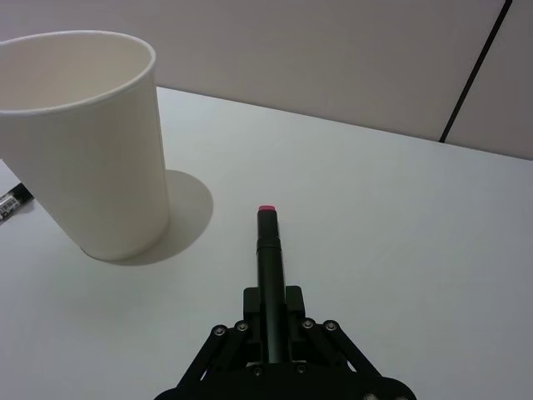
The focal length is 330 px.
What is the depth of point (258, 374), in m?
0.106
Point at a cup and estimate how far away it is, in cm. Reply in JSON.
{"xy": [83, 142], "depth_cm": 14.0}
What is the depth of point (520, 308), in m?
0.213
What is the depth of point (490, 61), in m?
0.251
